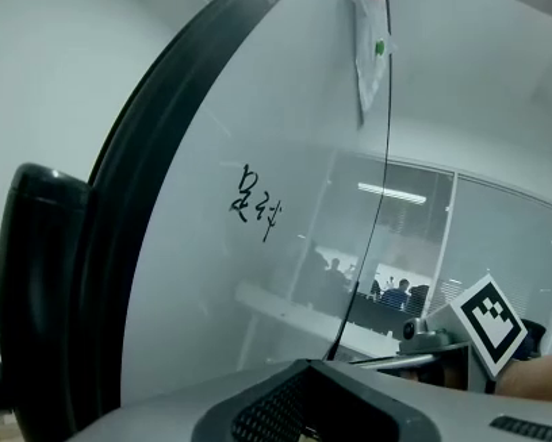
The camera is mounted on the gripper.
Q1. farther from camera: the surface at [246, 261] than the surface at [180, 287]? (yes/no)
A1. Yes.

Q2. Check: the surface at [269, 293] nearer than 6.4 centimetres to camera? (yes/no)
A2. No.

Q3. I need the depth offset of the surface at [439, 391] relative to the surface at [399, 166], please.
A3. About -173.3 centimetres.

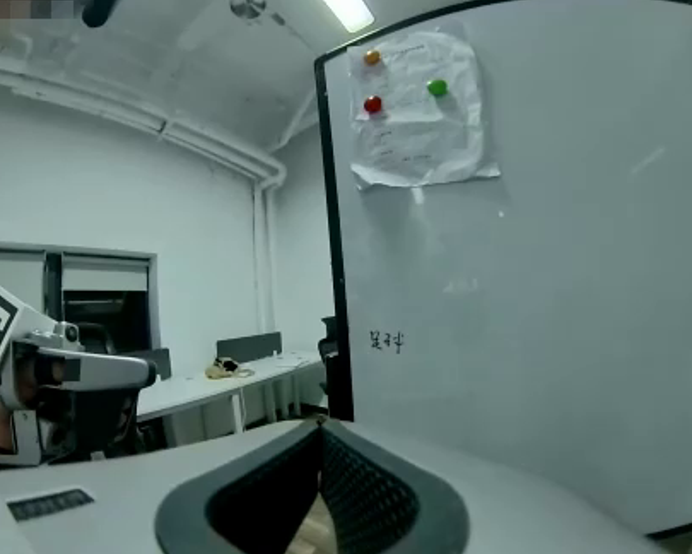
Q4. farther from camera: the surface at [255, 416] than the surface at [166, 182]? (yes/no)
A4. Yes.

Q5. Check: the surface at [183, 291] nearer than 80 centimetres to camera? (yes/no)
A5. No.

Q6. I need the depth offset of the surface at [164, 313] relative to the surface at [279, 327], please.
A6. About -102.0 centimetres.

